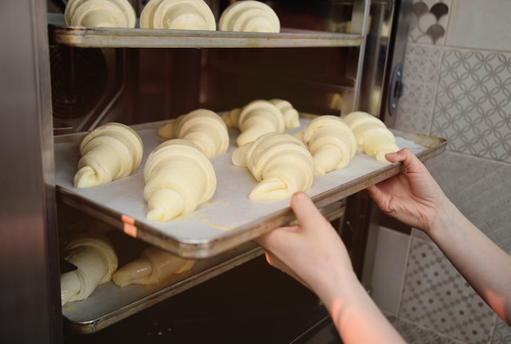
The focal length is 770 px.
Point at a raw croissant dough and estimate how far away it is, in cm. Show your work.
Location: (177, 179)
Opposite edges: (159, 220), (193, 143)
Apparent span = sqrt((193 - 159)**2 + (220 - 143)**2) = 84 px
Physical span ~ 11.6 cm
Depth = focal length * physical span / apparent span = 770 * 11.6 / 84 = 106.3 cm
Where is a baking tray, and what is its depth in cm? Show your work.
Location: (224, 204)
Opposite edges: (61, 200), (443, 148)
Apparent span = sqrt((443 - 61)**2 + (200 - 148)**2) = 386 px
Physical span ~ 53.2 cm
Depth = focal length * physical span / apparent span = 770 * 53.2 / 386 = 106.1 cm
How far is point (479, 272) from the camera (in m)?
1.254
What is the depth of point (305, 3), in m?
1.558
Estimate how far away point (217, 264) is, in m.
1.220
